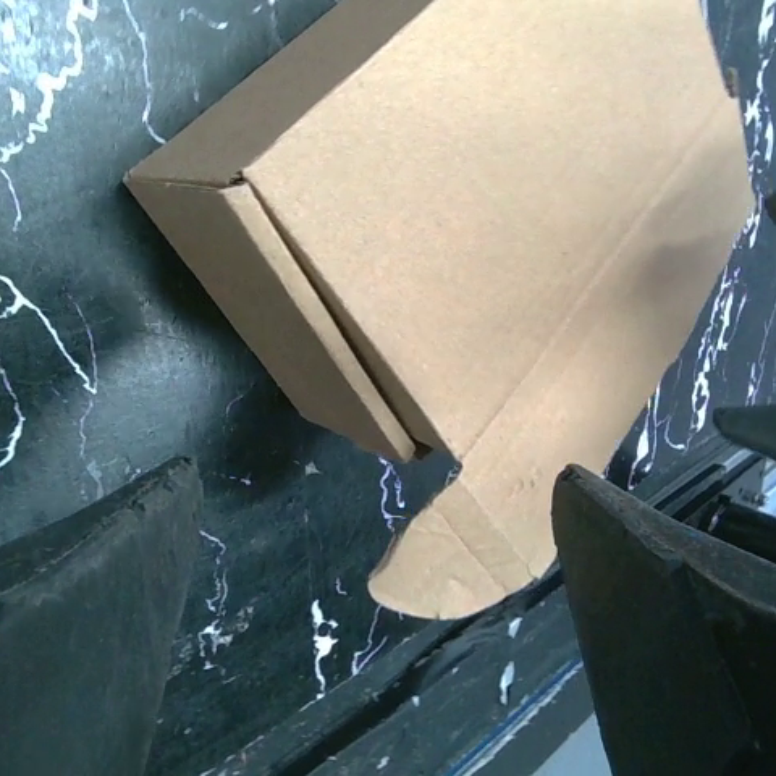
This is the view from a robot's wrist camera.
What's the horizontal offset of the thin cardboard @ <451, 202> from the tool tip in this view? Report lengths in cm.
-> right 1.9 cm
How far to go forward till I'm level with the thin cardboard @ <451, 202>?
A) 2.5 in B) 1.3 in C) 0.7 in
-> A) 2.5 in
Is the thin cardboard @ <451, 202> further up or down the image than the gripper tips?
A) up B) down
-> A) up
